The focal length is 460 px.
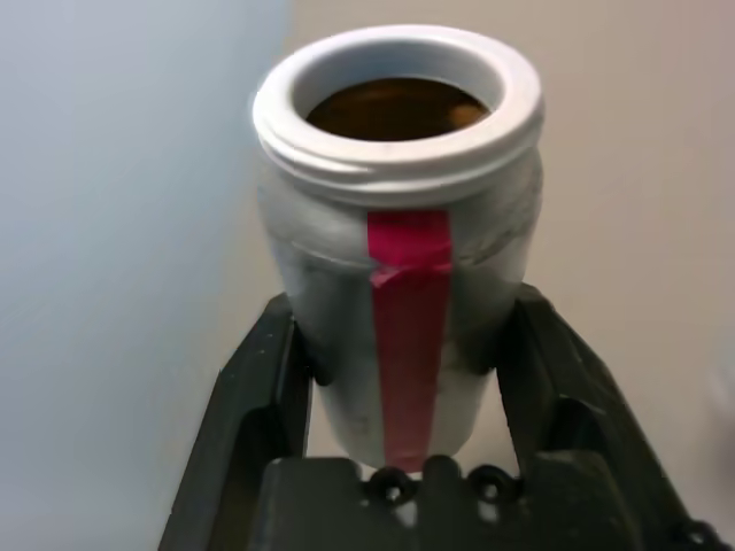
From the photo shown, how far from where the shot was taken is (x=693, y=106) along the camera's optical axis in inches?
7.28

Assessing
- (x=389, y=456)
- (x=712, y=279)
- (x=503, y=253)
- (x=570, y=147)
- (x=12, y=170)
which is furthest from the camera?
(x=12, y=170)

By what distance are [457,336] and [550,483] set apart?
0.031 m

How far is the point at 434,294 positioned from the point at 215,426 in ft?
0.140

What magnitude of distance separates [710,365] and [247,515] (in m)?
0.162

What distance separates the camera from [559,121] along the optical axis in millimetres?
248

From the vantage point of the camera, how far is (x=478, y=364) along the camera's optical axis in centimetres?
9.9

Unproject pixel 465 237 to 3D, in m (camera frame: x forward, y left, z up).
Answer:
(0.071, -0.015, 0.007)

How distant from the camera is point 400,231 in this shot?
69 mm

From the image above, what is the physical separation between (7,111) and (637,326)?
522 millimetres

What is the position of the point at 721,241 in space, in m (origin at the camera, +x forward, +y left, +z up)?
(0.161, -0.127, 0.013)

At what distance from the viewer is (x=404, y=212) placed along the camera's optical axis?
0.069 meters

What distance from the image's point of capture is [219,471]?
6.8 cm

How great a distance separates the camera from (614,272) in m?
0.197

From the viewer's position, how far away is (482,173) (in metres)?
0.066

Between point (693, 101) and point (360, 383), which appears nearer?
point (360, 383)

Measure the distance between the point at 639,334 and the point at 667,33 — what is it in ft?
0.457

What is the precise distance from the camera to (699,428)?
15.5 cm

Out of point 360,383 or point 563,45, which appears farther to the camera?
point 563,45

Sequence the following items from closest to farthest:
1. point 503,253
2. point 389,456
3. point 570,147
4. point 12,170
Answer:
point 503,253 < point 389,456 < point 570,147 < point 12,170

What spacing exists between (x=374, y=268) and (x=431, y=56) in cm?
4.4

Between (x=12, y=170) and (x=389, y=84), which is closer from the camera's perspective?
(x=389, y=84)

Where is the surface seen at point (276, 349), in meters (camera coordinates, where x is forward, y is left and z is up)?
(0.090, 0.018, -0.014)
